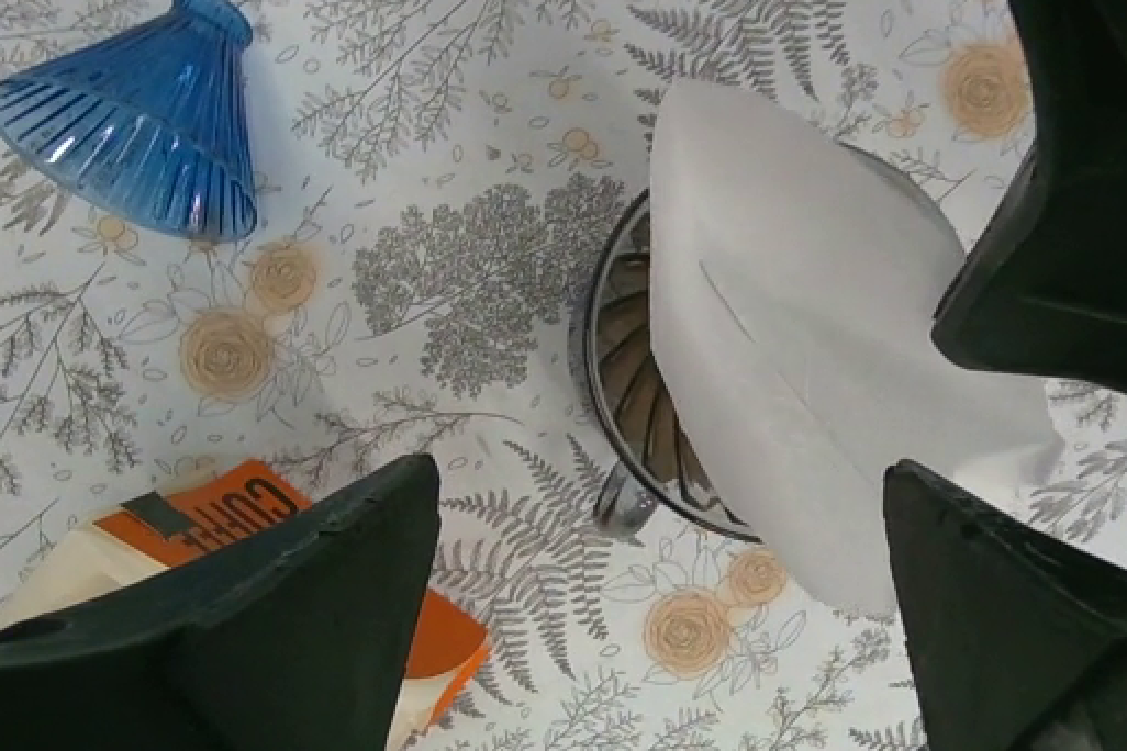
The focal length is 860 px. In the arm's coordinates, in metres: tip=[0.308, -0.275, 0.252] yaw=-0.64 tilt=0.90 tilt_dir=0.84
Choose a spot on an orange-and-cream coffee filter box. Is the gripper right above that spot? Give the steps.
Orange-and-cream coffee filter box: at (115, 552)
Going straight down, the gripper lands at: (622, 444)
Offset right in the picture ~ -0.145 m
Offset up in the picture ~ -0.035 m
Picture right, in the arm's axes = (cos(yaw), sin(yaw)) = (cos(-0.64), sin(-0.64)) = (0.802, -0.597)
Picture up, in the arm's axes = (-sin(yaw), cos(yaw)) = (0.597, 0.802)
Move = offset right * picture right + offset up * picture up = -0.145 * (0.802, -0.597) + (-0.035) * (0.597, 0.802) = (-0.137, 0.058) m
New position = tip + move = (0.308, -0.275) + (-0.137, 0.058) = (0.171, -0.217) m
Distance to move = sqrt((-0.137)**2 + 0.058**2) = 0.149 m
Lined up (within 0.02 m)? 0.149 >= 0.02, so no
